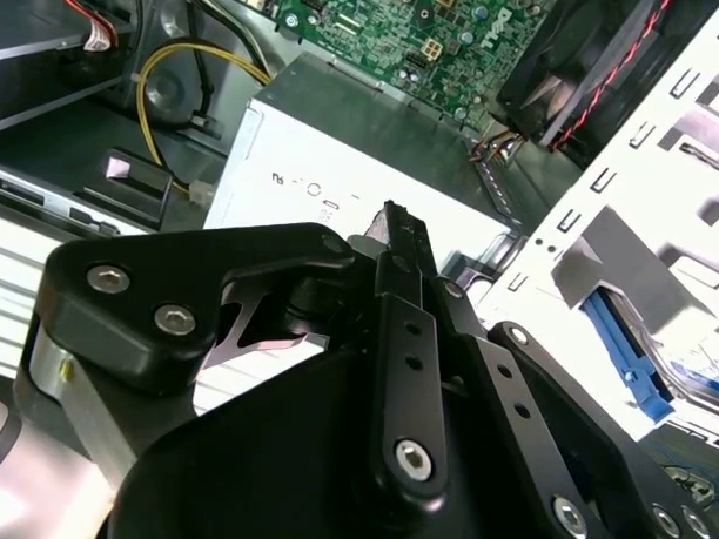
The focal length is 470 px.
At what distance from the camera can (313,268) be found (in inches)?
4.30

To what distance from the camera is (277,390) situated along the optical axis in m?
0.07

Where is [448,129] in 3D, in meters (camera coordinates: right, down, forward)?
(0.065, -0.102, 0.336)

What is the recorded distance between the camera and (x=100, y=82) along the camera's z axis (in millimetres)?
302

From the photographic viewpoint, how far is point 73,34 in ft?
0.83

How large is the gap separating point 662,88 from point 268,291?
166 mm

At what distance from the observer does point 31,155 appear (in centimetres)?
25.9

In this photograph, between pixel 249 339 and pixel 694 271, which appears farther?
pixel 694 271

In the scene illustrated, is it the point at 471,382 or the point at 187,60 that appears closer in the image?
the point at 471,382

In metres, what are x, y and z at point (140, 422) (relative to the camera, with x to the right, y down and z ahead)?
(-0.032, 0.022, 0.068)

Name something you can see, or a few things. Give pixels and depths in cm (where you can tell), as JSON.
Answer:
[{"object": "yellow cable", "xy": [141, 95]}, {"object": "power supply box", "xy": [377, 139], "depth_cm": 23.4}]

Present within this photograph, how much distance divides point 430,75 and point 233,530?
0.32 metres

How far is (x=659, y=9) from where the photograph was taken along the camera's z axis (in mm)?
164

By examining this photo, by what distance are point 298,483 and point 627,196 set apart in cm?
38.9

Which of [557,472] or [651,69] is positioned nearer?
[557,472]

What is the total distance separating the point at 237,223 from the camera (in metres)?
0.23

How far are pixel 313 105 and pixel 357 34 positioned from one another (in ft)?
0.37

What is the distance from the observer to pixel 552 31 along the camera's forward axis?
238mm
